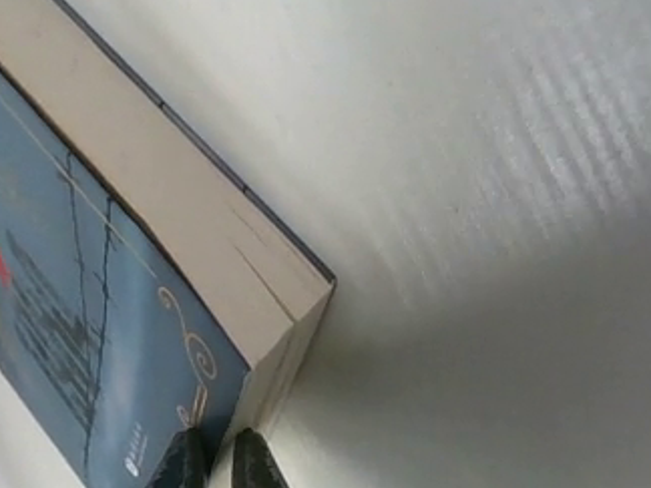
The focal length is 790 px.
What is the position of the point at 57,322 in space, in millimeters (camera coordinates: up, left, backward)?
(-18, 62, -177)

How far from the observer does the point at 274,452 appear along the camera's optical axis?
0.161m

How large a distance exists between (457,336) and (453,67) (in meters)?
0.035

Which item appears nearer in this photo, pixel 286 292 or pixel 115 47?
pixel 286 292

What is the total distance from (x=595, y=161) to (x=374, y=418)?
0.203 feet

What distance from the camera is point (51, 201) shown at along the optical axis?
14.8 cm

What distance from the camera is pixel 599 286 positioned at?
0.288ft

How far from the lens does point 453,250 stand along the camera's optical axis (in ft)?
0.332

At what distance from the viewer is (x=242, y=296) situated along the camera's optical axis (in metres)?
0.120

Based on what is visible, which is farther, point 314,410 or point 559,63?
point 314,410

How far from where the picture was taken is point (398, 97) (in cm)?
9.9

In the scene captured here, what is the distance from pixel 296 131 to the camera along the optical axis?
115 millimetres

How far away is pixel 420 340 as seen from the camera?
0.112 m

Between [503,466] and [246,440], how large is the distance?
43mm

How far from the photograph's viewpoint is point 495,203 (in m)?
0.094

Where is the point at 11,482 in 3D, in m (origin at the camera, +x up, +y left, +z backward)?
(-0.138, 0.183, -0.430)

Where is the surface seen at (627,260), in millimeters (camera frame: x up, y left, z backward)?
(-2, -31, -84)

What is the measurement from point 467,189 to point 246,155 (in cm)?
4.2

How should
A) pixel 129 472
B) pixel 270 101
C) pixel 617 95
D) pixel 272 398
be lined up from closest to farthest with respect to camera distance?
pixel 617 95 < pixel 270 101 < pixel 272 398 < pixel 129 472

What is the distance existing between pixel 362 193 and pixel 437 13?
1.09 inches

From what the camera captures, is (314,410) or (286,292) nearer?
(286,292)

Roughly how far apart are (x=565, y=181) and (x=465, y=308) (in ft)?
0.077

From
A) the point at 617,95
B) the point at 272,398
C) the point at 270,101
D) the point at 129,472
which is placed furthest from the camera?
the point at 129,472
